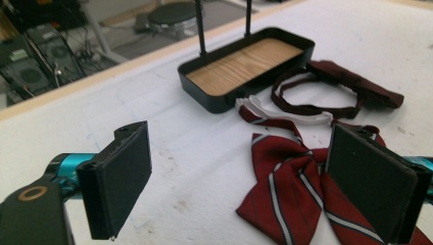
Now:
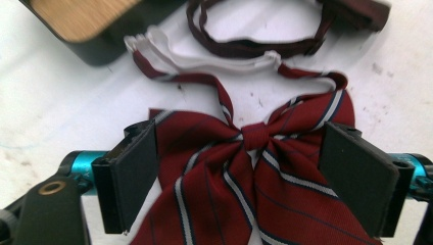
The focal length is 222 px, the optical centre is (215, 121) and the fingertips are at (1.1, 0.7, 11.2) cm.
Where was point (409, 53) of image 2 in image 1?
[423, 123]
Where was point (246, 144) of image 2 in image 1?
[314, 157]
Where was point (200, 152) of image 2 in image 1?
[283, 161]
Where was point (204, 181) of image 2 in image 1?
[288, 174]
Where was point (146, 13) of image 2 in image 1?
[246, 90]
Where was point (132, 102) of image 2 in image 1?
[236, 133]
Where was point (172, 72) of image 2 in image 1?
[264, 118]
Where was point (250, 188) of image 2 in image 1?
[318, 186]
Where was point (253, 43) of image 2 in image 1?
[314, 107]
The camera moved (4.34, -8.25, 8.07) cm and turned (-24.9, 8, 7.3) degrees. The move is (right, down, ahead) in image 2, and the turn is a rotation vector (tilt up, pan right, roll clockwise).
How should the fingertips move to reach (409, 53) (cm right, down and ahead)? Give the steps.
In image 1: (423, 123)
Lens distortion: small
Without the rotation = (423, 123) rotated by (24.9, -8, -7.3) degrees = (383, 0)
Parallax in y = 0 - 53 = -53 px
Pixels from centre = 0 - 121 = -121 px
Depth = (focal length · move down - pixels from centre · move ahead) / parallax = (222 · (-8.25) - (-121) · 8.07) / (-53) = (-1831.5 - (-976.47)) / (-53) = -855.03 / (-53) = 16.1 cm
Right of the camera = (x - centre x) · depth / focal length = (409 - 215) · 16.1 / 222 = 14.1 cm
Down from the camera = (y - centre y) · depth / focal length = (53 - 121) · 16.1 / 222 = -4.9 cm
Offset = (right, down, depth) - fingertips = (14.1, -4.9, 16.1) - (1.1, 0.7, 11.2) = (13.0, -5.6, 4.9) cm
Between the fingers? no
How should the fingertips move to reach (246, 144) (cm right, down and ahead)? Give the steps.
In image 1: (314, 157)
Lens distortion: small
Without the rotation = (314, 157) rotated by (24.9, -8, -7.3) degrees = (279, 48)
Parallax in y = 48 - 144 = -96 px
Pixels from centre = 48 - 121 = -73 px
Depth = (focal length · move down - pixels from centre · move ahead) / parallax = (222 · (-8.25) - (-73) · 8.07) / (-96) = (-1831.5 - (-589.11)) / (-96) = -1242.39 / (-96) = 12.9 cm
Right of the camera = (x - centre x) · depth / focal length = (246 - 215) · 12.9 / 222 = 1.8 cm
Down from the camera = (y - centre y) · depth / focal length = (144 - 121) · 12.9 / 222 = 1.3 cm
Offset = (right, down, depth) - fingertips = (1.8, 1.3, 12.9) - (1.1, 0.7, 11.2) = (0.7, 0.6, 1.7) cm
Between the fingers? maybe
